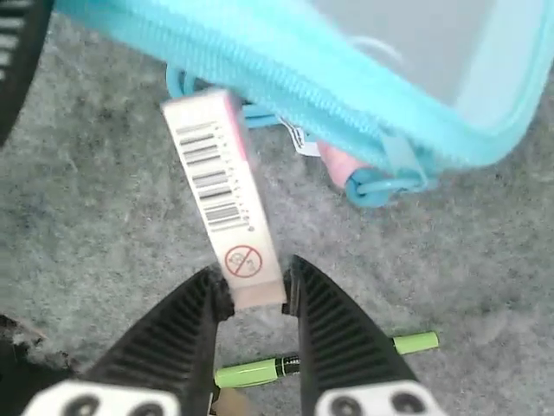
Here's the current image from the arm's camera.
- Depth of the green pen near (260, 372) from the viewer (inches)? Number only.
= 9.8
- Tell me how far into the scene the spot at pixel (280, 370) sits, measured from the camera. Report lengths in inches. Number only.
= 9.8
- Of the spot at pixel (80, 74) and the spot at pixel (468, 310), which is a longer way from the camera?
= spot at pixel (468, 310)
- camera-to-spot at pixel (265, 310) minus camera-to-spot at pixel (119, 342) (inches)? Number only.
= 5.8
- how far is it the spot at pixel (177, 74) to the green pen near (260, 372)
Report lengths in inches. Number only.
= 7.2
- Could you check if the spot at pixel (223, 67) is closer to the camera than 8 inches?
= yes
